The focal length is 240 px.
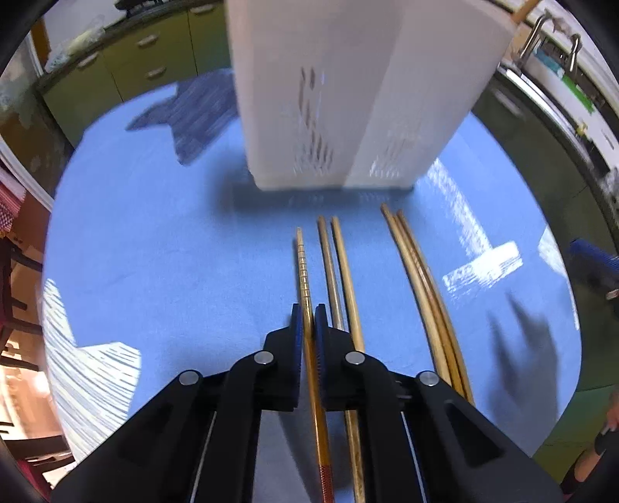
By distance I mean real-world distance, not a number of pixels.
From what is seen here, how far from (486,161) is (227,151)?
0.296 metres

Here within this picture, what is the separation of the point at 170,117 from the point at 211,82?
0.082 metres

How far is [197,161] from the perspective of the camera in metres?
0.176

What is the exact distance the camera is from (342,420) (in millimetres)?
113

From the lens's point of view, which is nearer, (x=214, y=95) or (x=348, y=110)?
(x=348, y=110)

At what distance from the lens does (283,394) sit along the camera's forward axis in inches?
2.57

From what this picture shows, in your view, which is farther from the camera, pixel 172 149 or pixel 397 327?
pixel 172 149

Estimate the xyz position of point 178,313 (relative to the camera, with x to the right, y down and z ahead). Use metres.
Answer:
(-0.080, 0.038, 0.130)

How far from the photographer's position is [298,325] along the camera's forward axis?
0.342ft

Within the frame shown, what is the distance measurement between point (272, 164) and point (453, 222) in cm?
15.3

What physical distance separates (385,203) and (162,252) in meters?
0.168

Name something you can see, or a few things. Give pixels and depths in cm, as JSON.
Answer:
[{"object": "white holder", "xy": [329, 97], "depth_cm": 9.6}, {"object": "counter", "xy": [155, 252], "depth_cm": 14.3}]

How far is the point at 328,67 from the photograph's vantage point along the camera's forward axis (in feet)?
0.262

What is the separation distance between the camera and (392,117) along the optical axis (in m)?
0.109

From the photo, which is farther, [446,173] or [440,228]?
[446,173]

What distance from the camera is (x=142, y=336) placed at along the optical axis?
12.1 centimetres

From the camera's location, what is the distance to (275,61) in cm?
7.5

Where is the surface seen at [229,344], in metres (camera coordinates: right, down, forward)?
(-0.045, 0.053, 0.126)
